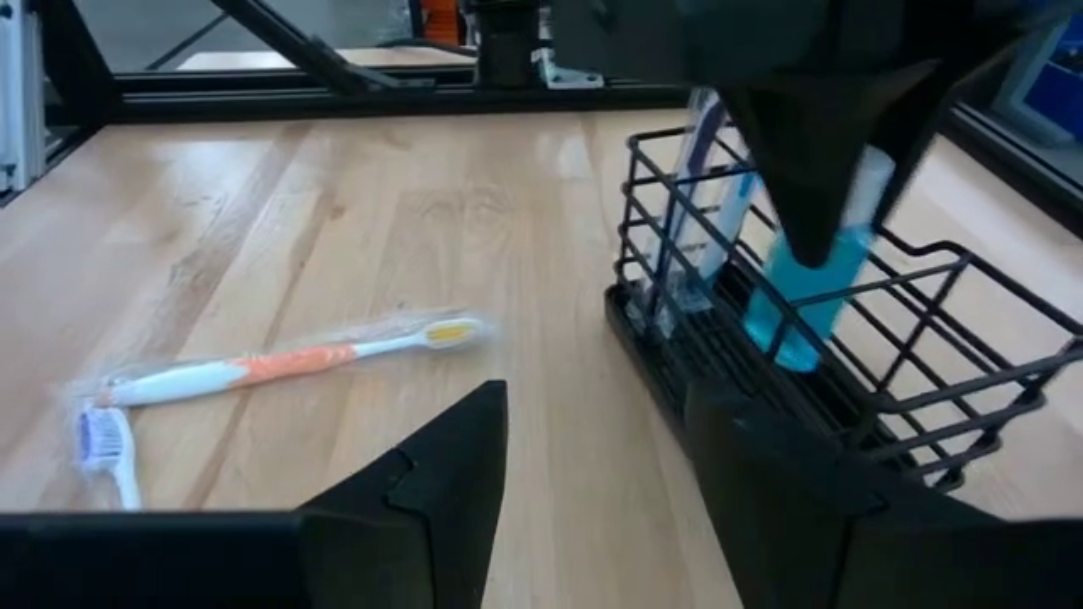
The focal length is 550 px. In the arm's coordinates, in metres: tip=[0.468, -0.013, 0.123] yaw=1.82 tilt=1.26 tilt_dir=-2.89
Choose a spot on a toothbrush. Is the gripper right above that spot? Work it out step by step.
Toothbrush: at (186, 381)
Going straight down, the gripper lands: below the picture
Offset right in the picture ≈ -0.181 m
Offset up in the picture ≈ 0.104 m
Picture right, in the arm's axes = (cos(yaw), sin(yaw)) = (cos(1.82), sin(1.82)) = (-0.247, 0.969)
Picture up, in the arm's axes = (-sin(yaw), cos(yaw)) = (-0.969, -0.247)
Move = offset right · picture right + offset up · picture up = -0.181 · (-0.247, 0.969) + 0.104 · (-0.969, -0.247) = (-0.056, -0.201) m
Target = tip + move = (0.468, -0.013) + (-0.056, -0.201) = (0.412, -0.214) m
Distance to move = √((-0.056)² + (-0.201)²) = 0.209 m
Lined up (within 0.02 m)? 0.209 ≥ 0.02, so no
